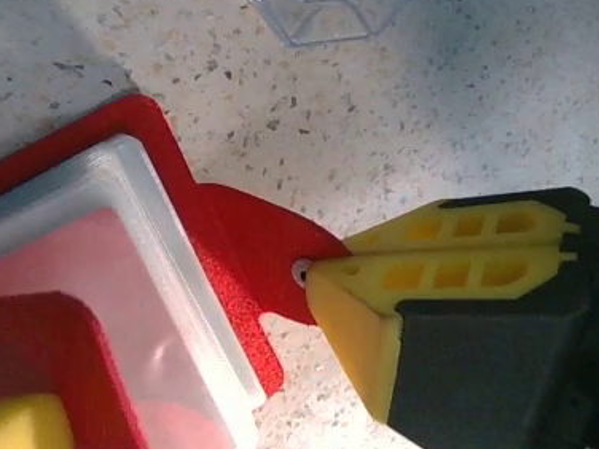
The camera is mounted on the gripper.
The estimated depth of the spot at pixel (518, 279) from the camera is 13 centimetres.
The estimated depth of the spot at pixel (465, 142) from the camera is 25 centimetres.
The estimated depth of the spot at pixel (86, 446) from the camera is 10 centimetres.
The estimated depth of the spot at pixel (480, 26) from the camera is 24 centimetres.
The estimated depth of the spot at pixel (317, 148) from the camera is 20 centimetres.
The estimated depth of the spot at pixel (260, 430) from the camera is 21 centimetres.
